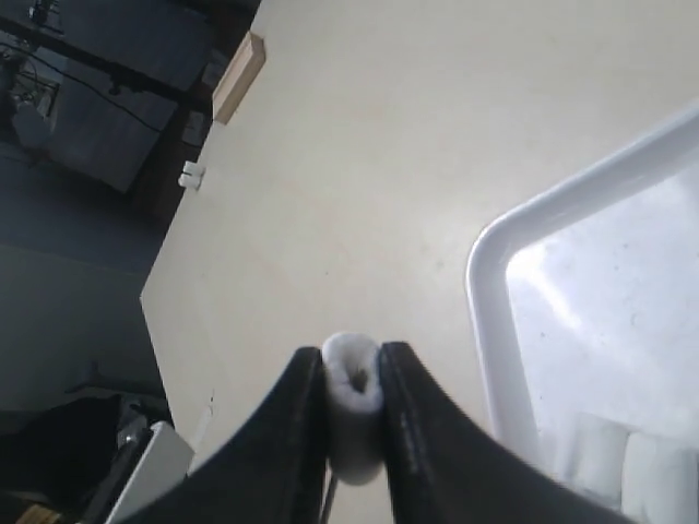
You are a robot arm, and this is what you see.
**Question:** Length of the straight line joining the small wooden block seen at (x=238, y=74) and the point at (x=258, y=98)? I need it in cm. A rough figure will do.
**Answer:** I get 6 centimeters.

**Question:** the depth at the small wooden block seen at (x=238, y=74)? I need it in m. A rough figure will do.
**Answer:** Estimated at 0.70 meters.

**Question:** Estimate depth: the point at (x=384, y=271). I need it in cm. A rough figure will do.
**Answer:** It's about 36 centimeters away.

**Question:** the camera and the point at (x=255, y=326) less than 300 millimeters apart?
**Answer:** Nope

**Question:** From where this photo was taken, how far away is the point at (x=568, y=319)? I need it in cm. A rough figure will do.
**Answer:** 24 centimeters from the camera.

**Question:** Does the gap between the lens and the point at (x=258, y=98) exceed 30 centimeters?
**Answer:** Yep

